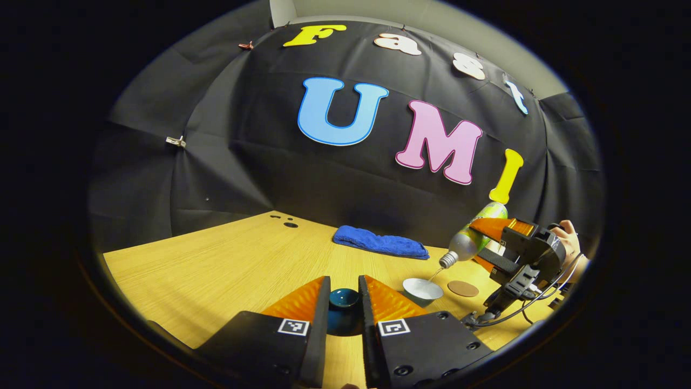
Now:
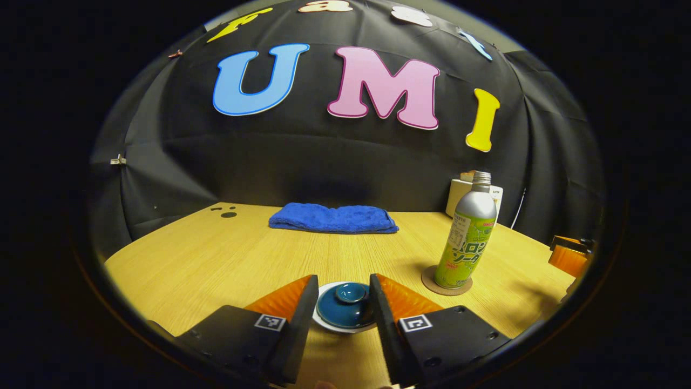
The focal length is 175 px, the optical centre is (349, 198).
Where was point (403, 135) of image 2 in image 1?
[444, 187]
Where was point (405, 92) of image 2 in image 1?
[453, 151]
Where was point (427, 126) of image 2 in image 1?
[463, 181]
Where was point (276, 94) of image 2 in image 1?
[358, 133]
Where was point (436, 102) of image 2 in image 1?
[474, 161]
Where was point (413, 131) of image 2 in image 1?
[452, 184]
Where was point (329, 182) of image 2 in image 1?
[381, 214]
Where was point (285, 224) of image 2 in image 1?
[348, 242]
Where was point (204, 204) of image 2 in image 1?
[259, 209]
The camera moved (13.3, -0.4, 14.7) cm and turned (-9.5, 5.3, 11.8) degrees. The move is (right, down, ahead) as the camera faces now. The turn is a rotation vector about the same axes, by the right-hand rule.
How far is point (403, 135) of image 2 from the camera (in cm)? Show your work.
Same point in image 1: (444, 187)
Lens distortion: too large to triangulate
Depth by eye ~ 53.1 cm
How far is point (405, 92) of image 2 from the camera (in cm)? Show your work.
Same point in image 1: (453, 151)
Lens distortion: too large to triangulate
Depth by eye ~ 46.4 cm
